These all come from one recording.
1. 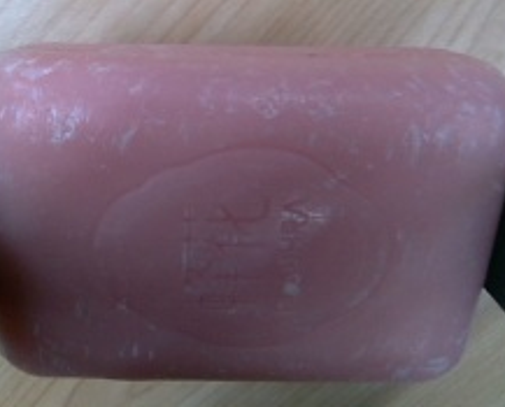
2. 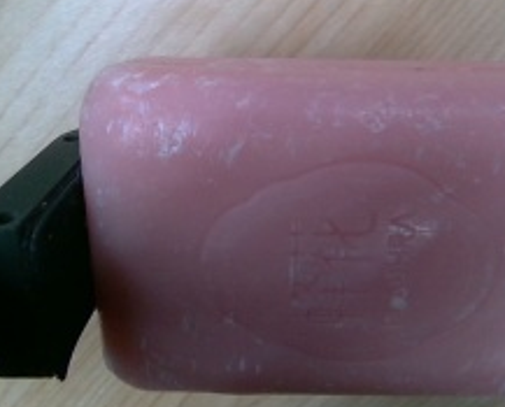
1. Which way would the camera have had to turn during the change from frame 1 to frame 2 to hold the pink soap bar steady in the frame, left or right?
right
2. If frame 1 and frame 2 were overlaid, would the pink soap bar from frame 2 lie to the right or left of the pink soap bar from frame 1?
right
